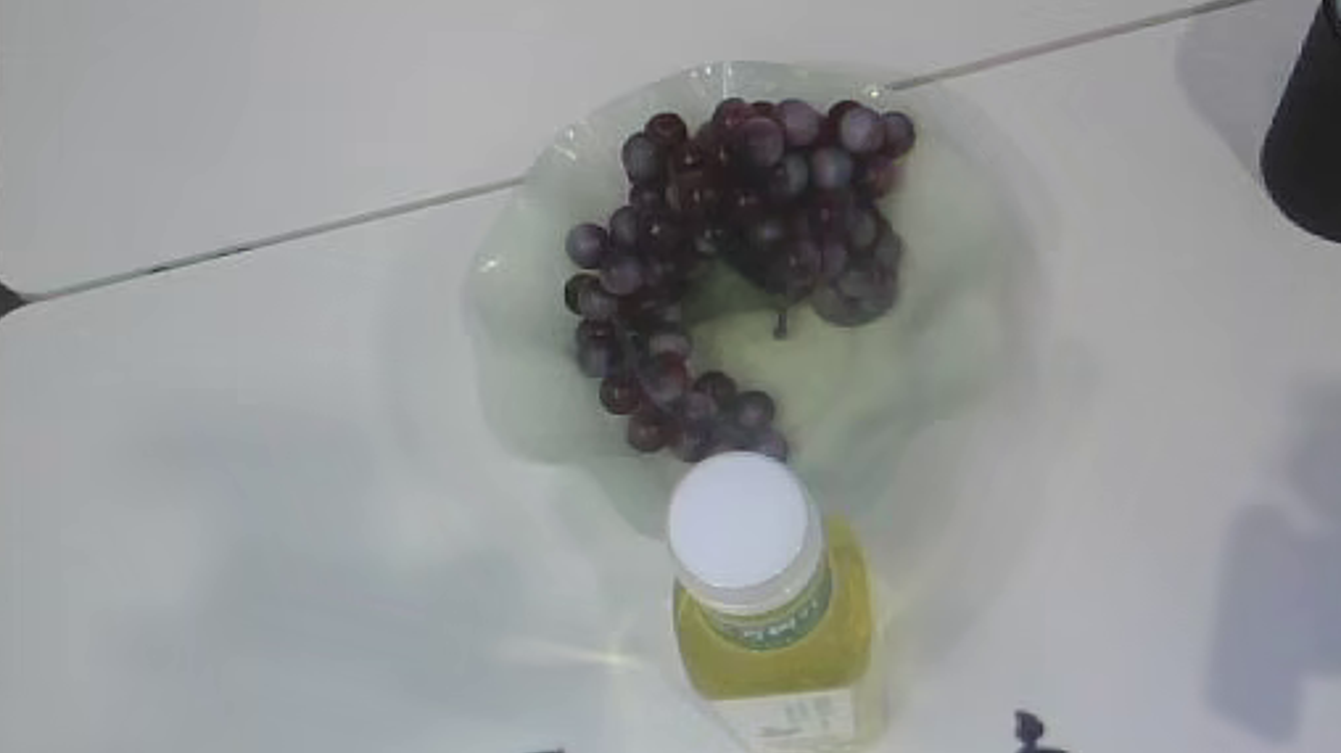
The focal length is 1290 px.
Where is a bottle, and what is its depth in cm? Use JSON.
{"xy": [774, 587], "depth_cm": 33.6}
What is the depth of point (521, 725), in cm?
53.9
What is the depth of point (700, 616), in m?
0.387
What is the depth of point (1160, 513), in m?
0.537
